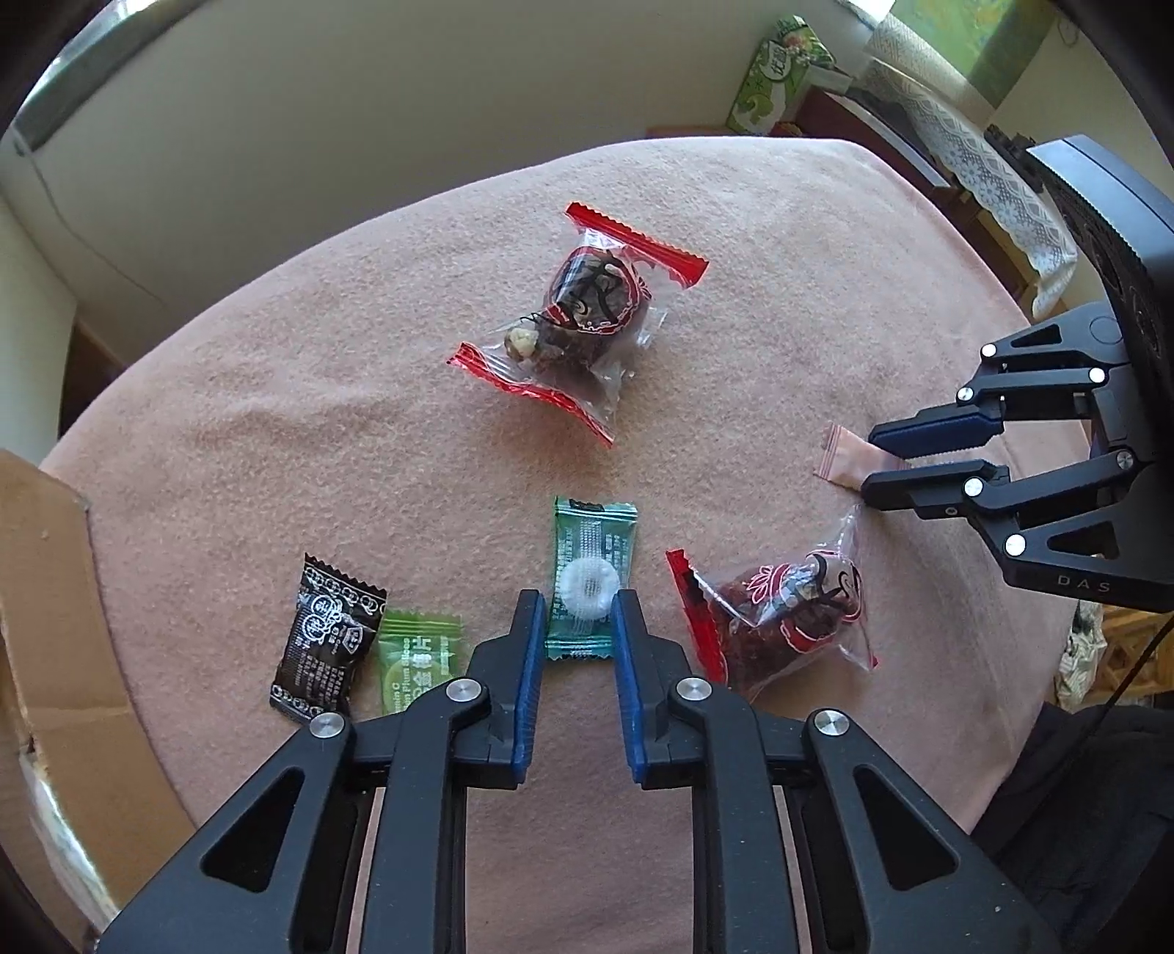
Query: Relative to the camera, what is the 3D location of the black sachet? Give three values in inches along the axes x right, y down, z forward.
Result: (-2.7, 1.6, 4.1)
